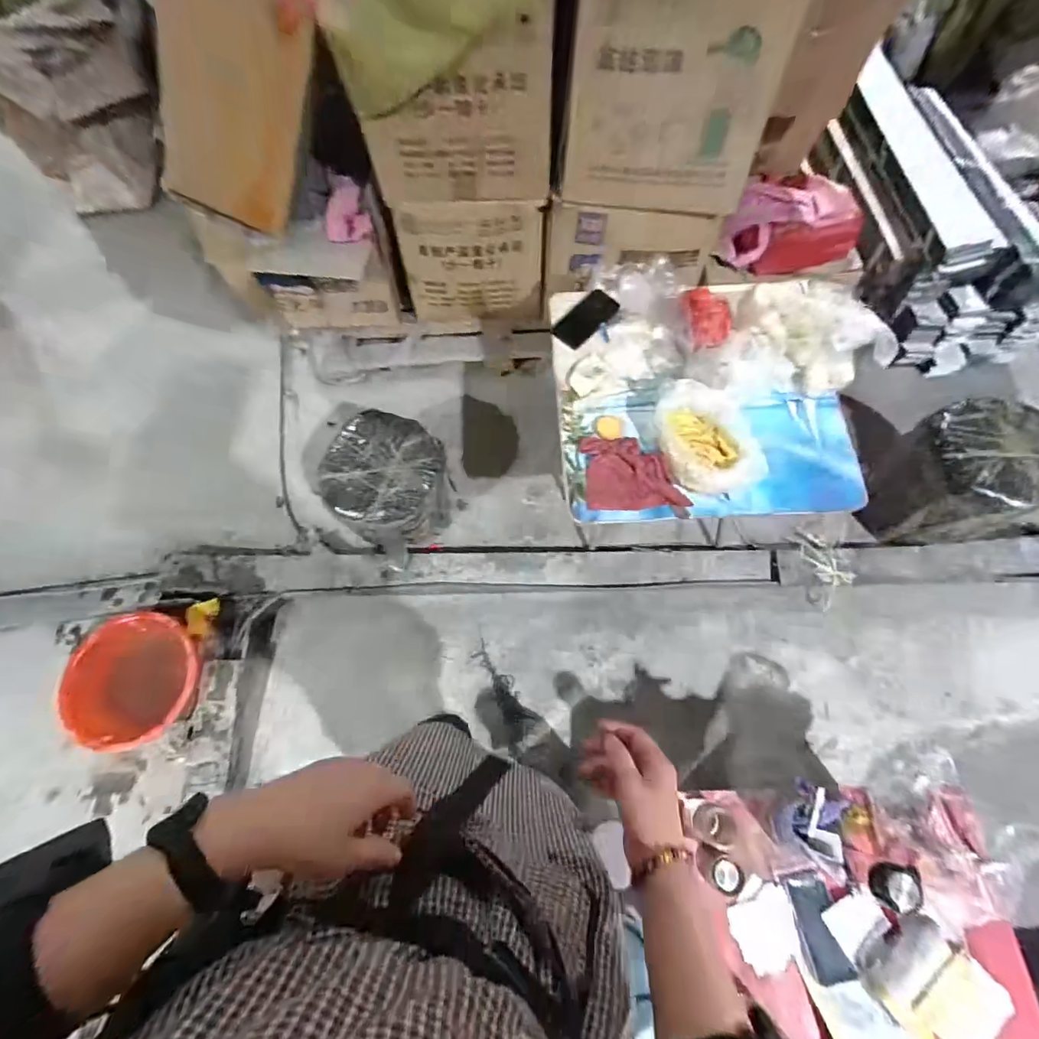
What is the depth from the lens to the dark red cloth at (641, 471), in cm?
99.7
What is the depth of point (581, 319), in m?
1.139
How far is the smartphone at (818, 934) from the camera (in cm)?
89.0
